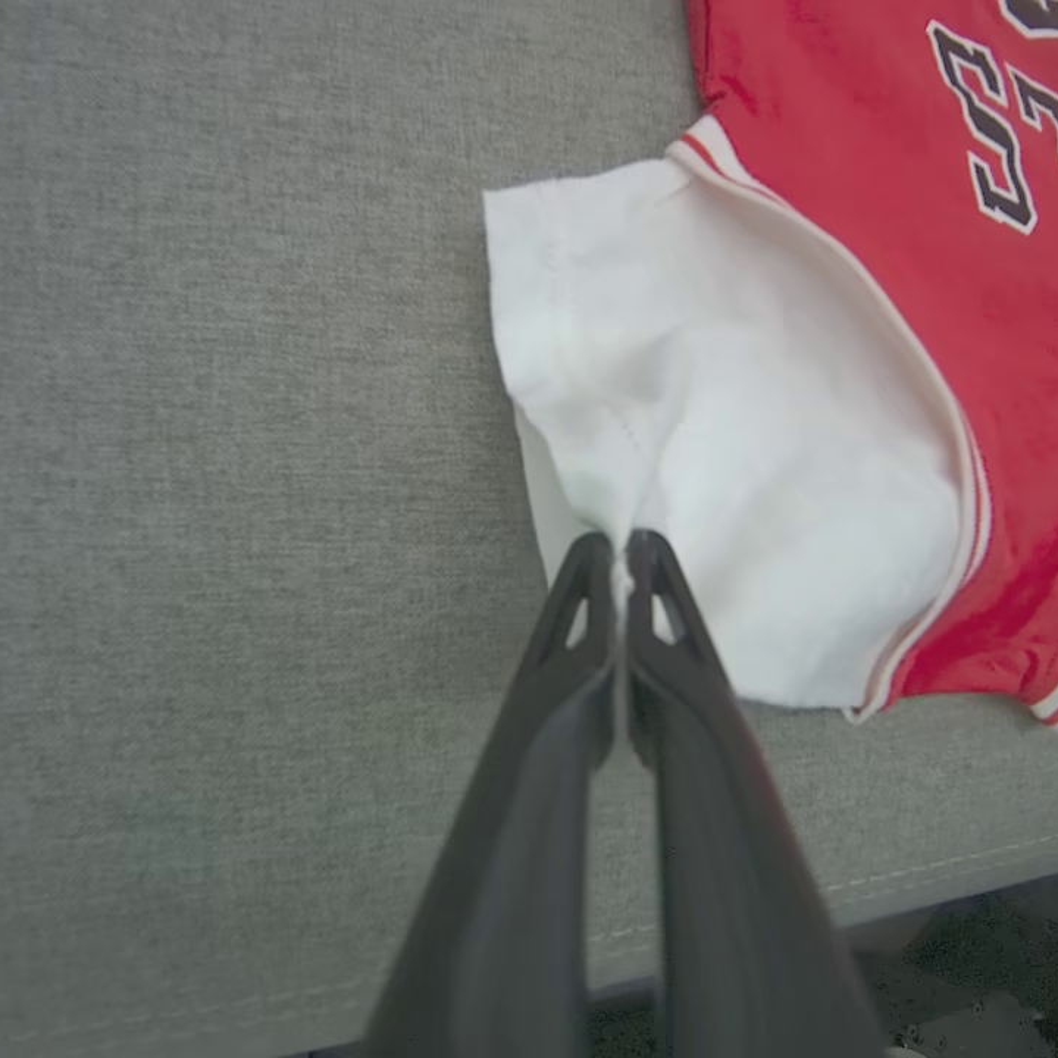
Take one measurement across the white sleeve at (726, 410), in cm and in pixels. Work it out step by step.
True size ≈ 12.5 cm
Edges: (670, 161), (793, 706)
Size in pixels = √((793 − 670)² + (706 − 161)²) = 559 px
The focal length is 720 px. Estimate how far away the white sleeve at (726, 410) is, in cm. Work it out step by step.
Depth = focal length × true size / size in pixels = 720 × 12.5 / 559 = 16.1 cm
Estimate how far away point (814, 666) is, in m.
0.152
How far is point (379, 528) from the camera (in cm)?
14.7
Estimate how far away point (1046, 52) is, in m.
0.232
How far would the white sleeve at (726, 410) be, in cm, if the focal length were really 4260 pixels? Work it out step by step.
Depth = focal length × true size / size in pixels = 4260 × 12.5 / 559 = 95.3 cm
